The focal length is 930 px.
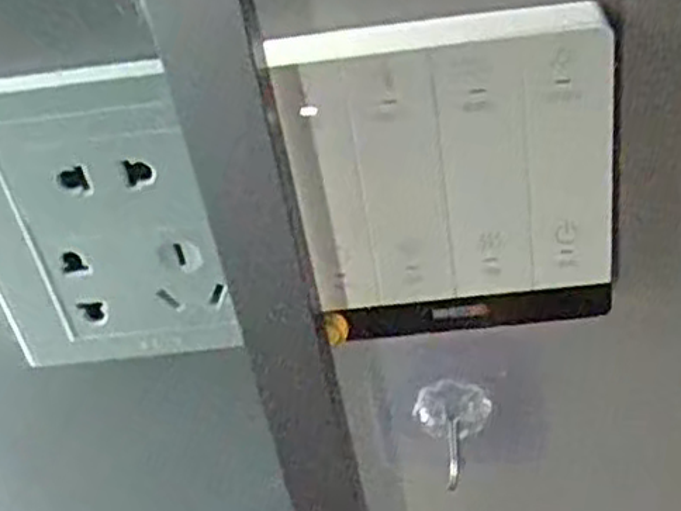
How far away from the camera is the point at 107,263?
26.2cm

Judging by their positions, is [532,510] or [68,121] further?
[532,510]

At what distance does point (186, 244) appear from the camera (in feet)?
0.840

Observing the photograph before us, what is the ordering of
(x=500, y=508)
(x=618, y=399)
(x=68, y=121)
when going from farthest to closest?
(x=500, y=508) > (x=618, y=399) > (x=68, y=121)

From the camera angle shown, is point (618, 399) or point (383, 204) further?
point (618, 399)

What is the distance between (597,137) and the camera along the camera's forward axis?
0.227 m

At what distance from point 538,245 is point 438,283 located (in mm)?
29

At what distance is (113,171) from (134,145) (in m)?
0.010

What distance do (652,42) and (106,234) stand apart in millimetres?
148

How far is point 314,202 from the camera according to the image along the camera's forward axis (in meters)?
0.241

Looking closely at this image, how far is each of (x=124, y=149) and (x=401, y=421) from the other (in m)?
0.128

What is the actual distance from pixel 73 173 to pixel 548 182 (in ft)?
0.400

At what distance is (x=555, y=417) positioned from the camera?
30.3 centimetres

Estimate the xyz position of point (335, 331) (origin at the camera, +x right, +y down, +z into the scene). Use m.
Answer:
(-0.001, 0.022, 0.264)

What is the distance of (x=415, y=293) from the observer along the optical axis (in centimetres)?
25.7

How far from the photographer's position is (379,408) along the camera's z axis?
30.3 centimetres

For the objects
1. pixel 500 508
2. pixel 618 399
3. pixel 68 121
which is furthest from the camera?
pixel 500 508

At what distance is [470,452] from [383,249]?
0.100 metres

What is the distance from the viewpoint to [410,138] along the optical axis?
0.228 metres

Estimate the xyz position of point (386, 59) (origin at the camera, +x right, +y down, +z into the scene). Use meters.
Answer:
(0.011, -0.045, 0.216)

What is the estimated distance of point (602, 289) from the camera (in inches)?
9.92

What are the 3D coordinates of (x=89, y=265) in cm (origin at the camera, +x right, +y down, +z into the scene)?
(-6.9, 0.3, 26.3)

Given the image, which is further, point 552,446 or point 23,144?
point 552,446
